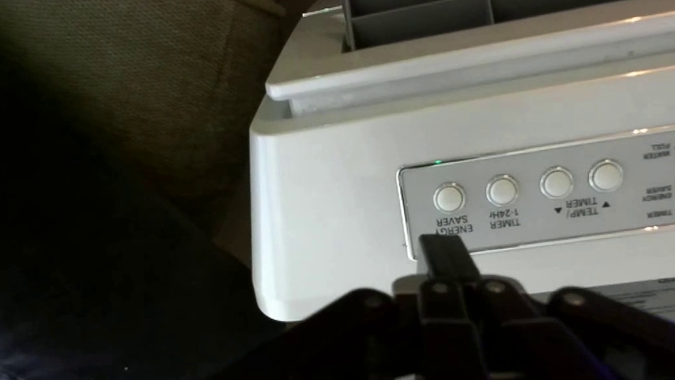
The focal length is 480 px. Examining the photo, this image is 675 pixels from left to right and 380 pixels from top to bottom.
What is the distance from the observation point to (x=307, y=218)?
0.824 feet

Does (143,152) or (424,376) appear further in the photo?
(143,152)

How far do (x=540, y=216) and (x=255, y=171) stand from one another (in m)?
0.15

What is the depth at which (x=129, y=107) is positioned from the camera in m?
0.38

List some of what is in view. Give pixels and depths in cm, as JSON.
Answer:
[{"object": "endmost button", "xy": [449, 197], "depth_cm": 23.5}]

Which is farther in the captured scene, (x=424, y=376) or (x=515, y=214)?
(x=515, y=214)

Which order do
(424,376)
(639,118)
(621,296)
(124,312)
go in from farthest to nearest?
(124,312), (621,296), (639,118), (424,376)

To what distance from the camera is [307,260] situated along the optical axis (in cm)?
25.6

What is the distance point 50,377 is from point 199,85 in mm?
224

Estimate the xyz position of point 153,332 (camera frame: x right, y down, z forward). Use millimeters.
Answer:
(-116, 91, 308)

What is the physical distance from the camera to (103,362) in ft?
0.98

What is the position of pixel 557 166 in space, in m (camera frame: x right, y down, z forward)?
(0.104, -0.011, 0.224)

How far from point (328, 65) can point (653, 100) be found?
15.4 centimetres

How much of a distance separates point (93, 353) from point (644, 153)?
1.058 ft

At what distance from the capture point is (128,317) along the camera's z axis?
30.2 cm

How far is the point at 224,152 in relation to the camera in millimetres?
435

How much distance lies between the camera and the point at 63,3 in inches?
13.76

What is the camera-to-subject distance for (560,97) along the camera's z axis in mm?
219
